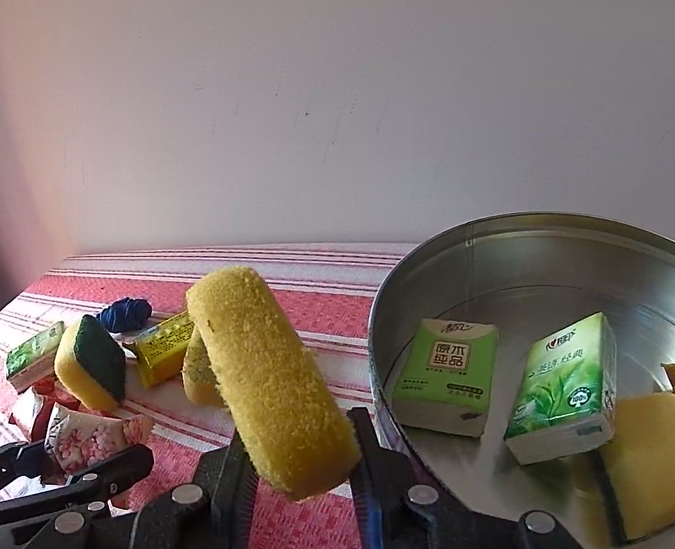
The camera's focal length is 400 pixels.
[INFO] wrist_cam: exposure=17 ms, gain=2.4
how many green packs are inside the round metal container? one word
Two

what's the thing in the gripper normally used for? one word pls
Cleaning

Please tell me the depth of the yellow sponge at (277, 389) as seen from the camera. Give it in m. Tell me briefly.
Looking through the camera, the yellow sponge at (277, 389) is about 0.090 meters away.

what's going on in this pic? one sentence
A gripper is holding a yellow sponge next to a round metal tin with green packs in it, with other small items on a red and white striped cloth to the left.

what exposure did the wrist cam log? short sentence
The logged exposure is 17 ms.

